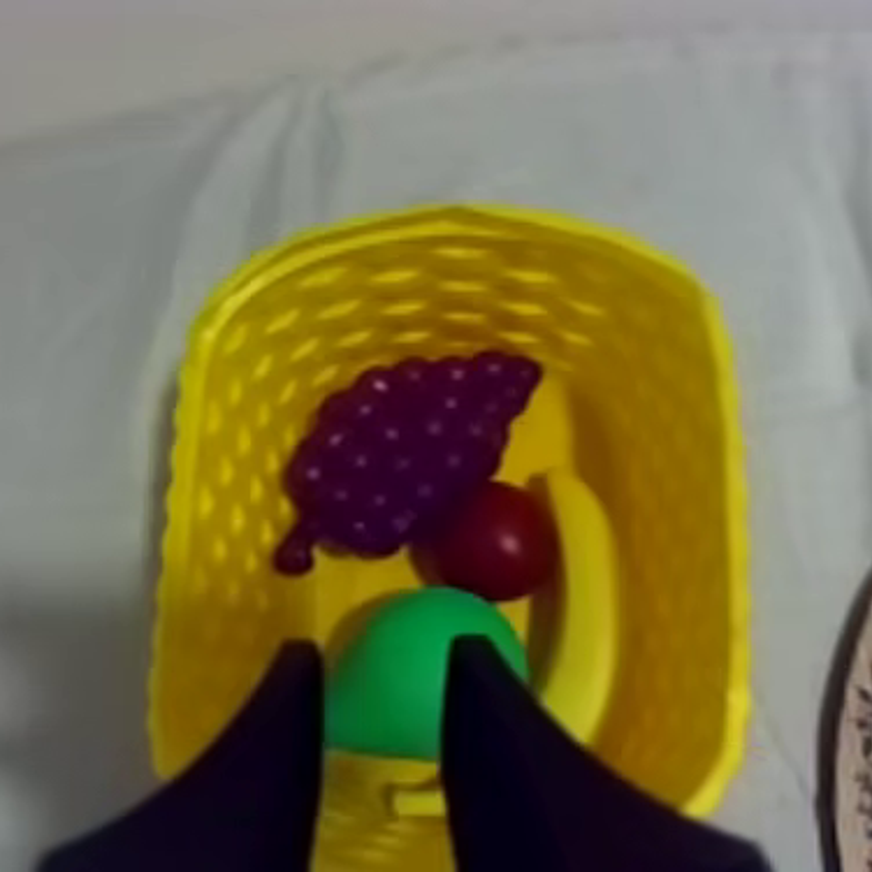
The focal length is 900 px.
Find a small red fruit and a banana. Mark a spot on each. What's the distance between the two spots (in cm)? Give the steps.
Small red fruit: pixel (492, 539), depth ≈ 34.5 cm
Banana: pixel (585, 606), depth ≈ 33.0 cm
Offset in the image plane ≈ 4.2 cm
Depth offset = 34.5 - 33.0 = 1.5 cm
Total distance = sqrt(offset in the image plane^2 + depth offset^2) = sqrt(4.2^2 + 1.5^2) = 4.5 cm
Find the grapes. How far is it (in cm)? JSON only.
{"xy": [407, 453], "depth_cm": 36.5}
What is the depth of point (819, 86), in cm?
41.9
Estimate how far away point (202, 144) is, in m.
0.492
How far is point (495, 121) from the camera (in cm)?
45.5
